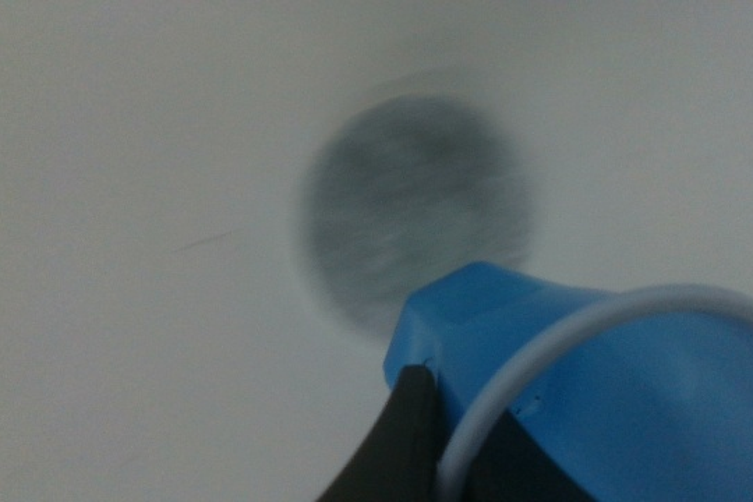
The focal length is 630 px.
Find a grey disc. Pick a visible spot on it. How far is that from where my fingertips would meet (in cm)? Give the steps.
Where the fingertips would meet: pixel (449, 405), depth: about 11.9 cm
Grey disc: pixel (416, 209), depth: about 22.3 cm
Forward = object depth - fingertip depth = 22.3 - 11.9 = 10.4 cm
Right of the fingertips: about -0.8 cm
Down from the fingertips: about -4.4 cm
Distance = sqrt(forward^2 + right^2 + down^2) = sqrt(10.4^2 + (-0.8)^2 + (-4.4)^2) = 11.3 cm
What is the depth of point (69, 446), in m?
0.198
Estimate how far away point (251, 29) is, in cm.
21.2
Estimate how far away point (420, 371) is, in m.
0.113
